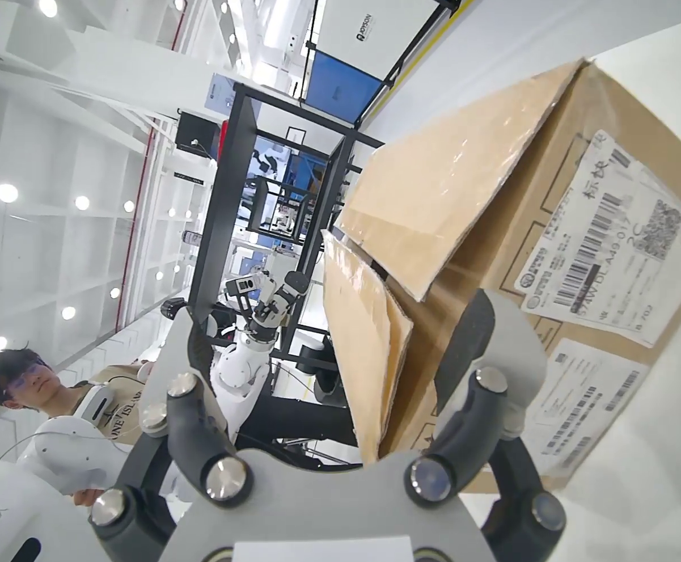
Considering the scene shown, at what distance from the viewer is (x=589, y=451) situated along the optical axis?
189mm

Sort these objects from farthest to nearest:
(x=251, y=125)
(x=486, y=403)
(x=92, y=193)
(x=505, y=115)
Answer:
1. (x=92, y=193)
2. (x=251, y=125)
3. (x=505, y=115)
4. (x=486, y=403)

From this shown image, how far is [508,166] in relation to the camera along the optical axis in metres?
0.127

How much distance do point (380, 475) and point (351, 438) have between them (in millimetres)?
1212

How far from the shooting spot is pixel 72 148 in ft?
11.437

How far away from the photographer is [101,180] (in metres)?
4.142

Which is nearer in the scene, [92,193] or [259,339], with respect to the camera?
[259,339]

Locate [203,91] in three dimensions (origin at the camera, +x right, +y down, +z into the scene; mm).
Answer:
(-1502, -2060, 2885)

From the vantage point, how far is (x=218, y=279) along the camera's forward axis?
3.489ft

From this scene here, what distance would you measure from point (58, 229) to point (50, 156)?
3.230 ft

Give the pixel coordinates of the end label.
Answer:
(604, 247)

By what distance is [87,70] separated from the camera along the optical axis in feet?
9.112

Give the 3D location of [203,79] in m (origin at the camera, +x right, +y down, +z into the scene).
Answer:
(-1.499, -2.184, 2.851)

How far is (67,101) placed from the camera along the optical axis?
316.6cm

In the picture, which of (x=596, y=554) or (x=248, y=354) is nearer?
(x=596, y=554)

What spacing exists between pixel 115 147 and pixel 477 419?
5.965m

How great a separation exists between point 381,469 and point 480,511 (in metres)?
0.302

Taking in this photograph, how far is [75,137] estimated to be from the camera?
346.4 cm
